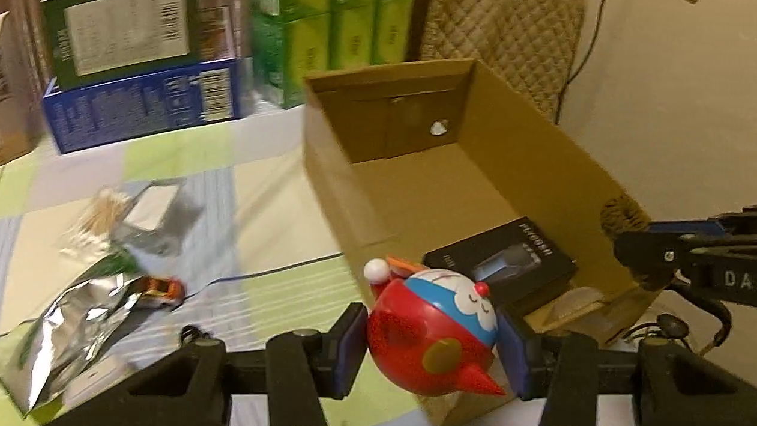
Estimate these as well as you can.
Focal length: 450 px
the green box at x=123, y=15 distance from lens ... 39.5 cm
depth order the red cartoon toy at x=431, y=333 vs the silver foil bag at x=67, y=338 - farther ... The silver foil bag
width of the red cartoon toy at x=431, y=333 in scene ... 4.0 cm
